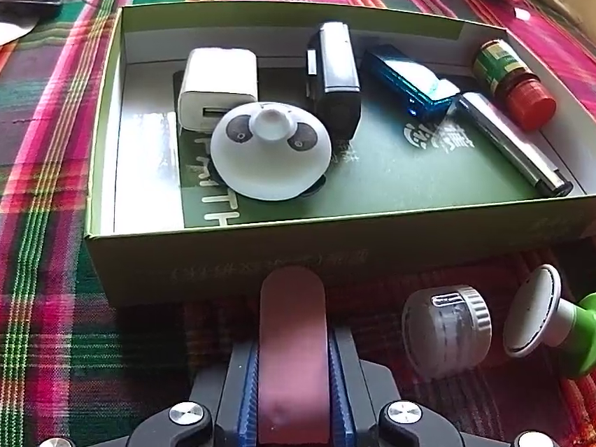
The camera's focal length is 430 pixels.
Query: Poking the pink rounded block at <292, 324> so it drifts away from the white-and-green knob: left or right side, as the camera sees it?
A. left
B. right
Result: B
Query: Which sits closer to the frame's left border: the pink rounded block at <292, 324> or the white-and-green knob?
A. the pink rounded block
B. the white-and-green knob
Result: A
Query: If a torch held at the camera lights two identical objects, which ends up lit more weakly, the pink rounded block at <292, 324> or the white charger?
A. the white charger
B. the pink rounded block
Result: A
